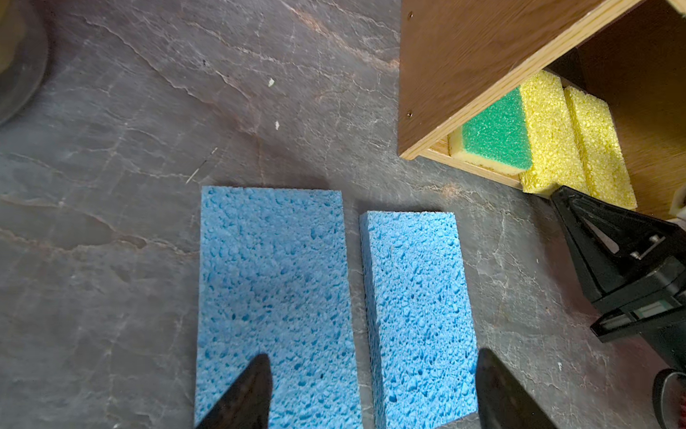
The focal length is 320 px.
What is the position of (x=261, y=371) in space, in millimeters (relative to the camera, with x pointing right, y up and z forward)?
(-21, -39, 93)

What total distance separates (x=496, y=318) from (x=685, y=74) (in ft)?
1.13

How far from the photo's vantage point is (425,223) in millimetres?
220

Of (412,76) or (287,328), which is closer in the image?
(287,328)

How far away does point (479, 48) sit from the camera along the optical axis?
17.6 centimetres

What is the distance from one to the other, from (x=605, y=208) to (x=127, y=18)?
1.121 feet

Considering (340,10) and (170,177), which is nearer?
(170,177)

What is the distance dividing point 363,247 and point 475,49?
132 millimetres

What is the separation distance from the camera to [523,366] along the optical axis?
0.24m

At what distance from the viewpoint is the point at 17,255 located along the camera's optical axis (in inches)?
5.84

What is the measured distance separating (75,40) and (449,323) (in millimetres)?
258

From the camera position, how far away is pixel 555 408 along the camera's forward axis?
0.25 meters

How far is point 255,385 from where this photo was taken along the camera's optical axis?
88 mm

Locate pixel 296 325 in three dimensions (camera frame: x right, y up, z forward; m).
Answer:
(-0.022, -0.051, 0.169)

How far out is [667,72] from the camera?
0.32 metres

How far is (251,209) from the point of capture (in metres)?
0.17

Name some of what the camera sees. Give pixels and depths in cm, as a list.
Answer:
- blue sponge (277, 287): 17.0 cm
